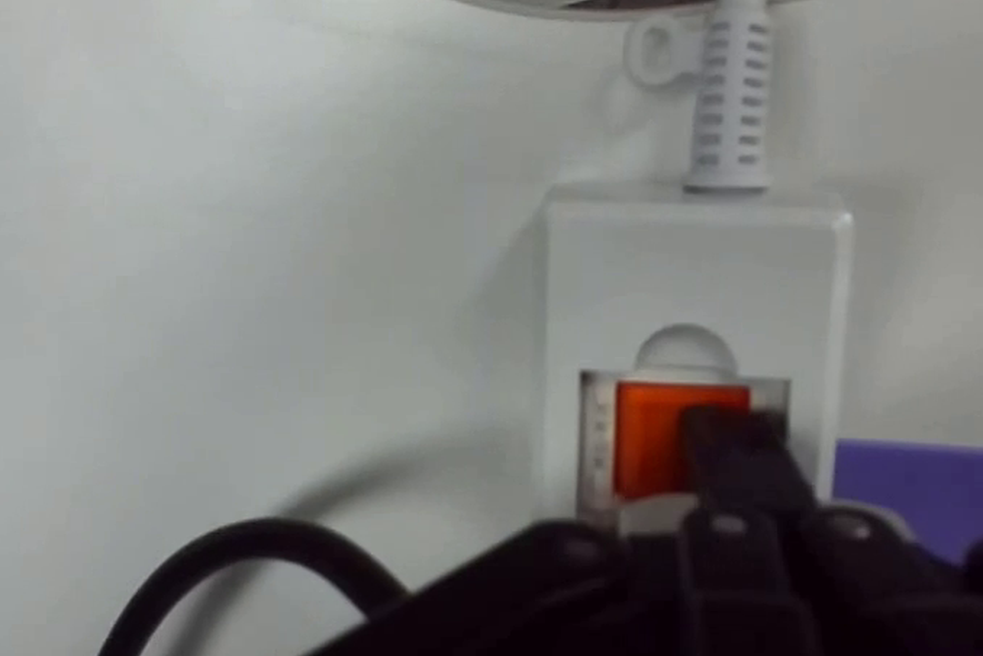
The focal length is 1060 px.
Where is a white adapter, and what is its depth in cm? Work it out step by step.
Location: (698, 279)
Opposite edges: (544, 352), (841, 360)
Size in the image = √((841 − 544)² + (360 − 352)²) = 297 px
True size ≈ 4.5 cm
Depth = focal length × true size ÷ size in the image = 1060 × 4.5 ÷ 297 = 16.1 cm
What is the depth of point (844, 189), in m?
0.19
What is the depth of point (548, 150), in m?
0.20
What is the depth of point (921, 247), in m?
0.20
